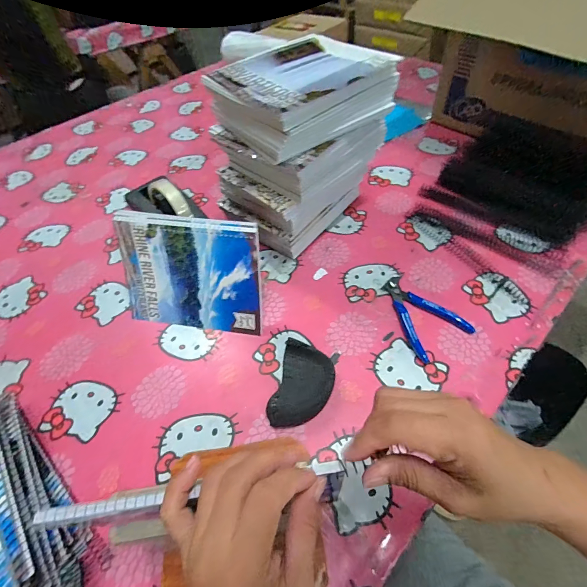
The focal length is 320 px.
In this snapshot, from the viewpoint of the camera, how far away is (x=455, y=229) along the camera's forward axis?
53.4 centimetres

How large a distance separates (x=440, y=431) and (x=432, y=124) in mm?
763

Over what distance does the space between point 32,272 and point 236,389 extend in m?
0.435

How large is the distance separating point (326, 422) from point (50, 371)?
0.373 meters

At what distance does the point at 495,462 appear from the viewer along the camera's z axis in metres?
0.181

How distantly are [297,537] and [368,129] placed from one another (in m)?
0.471

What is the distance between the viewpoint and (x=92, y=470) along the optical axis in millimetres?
357

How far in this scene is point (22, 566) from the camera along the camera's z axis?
9.24 inches

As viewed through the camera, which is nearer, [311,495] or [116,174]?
[311,495]

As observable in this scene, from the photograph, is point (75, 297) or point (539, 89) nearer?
point (75, 297)

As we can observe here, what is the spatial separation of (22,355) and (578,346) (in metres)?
1.789

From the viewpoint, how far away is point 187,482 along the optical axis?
20.0 cm

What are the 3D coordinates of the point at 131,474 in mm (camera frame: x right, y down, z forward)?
(-176, 198, 352)

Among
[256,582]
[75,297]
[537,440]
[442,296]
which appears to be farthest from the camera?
[537,440]

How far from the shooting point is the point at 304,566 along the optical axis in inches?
7.14

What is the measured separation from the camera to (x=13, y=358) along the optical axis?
17.86 inches

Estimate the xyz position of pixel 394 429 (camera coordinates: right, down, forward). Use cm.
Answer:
(5.8, 7.9, 18.7)

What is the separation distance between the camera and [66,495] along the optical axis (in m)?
0.336

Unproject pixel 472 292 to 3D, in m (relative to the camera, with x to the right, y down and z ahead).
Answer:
(0.257, -0.002, 0.463)

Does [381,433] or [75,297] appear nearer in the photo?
[381,433]

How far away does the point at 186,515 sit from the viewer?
193mm

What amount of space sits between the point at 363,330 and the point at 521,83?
1.809 feet

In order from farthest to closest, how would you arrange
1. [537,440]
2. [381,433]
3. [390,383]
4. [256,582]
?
[537,440], [390,383], [381,433], [256,582]
